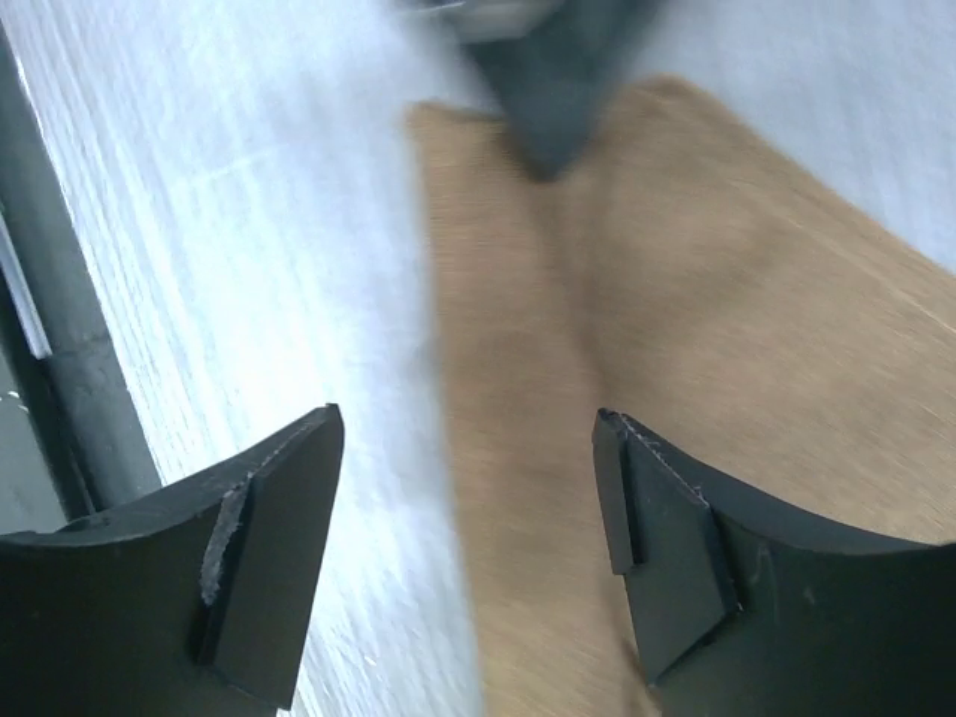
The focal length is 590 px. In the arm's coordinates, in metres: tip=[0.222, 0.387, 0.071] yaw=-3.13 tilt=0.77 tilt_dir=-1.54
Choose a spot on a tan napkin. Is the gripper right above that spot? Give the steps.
Tan napkin: pixel (689, 287)
Spot straight below the gripper: (475, 391)
Gap right in the image ≈ 0.072 m
Gap up in the image ≈ 0.037 m
Image right, in the arm's axes = (cos(yaw), sin(yaw)) = (cos(-3.13), sin(-3.13)) = (-1.000, -0.012)
Image up, in the arm's axes = (-sin(yaw), cos(yaw)) = (0.012, -1.000)
Move = gap right · image right + gap up · image up = 0.072 · (-1.000, -0.012) + 0.037 · (0.012, -1.000) = (-0.072, -0.038) m
Goal = tip + move = (0.222, 0.387) + (-0.072, -0.038) = (0.150, 0.349) m
Distance to move = √((-0.072)² + (-0.038)²) = 0.081 m
Lined up (within 0.02 m)? 0.081 ≥ 0.02, so no
